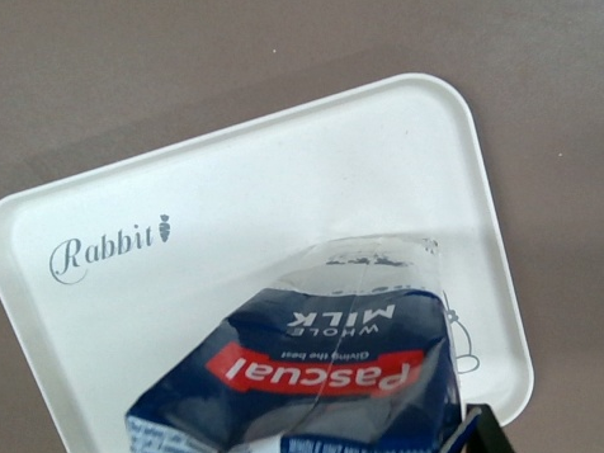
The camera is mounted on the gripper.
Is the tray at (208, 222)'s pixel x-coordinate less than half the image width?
yes

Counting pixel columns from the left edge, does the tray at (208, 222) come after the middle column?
no

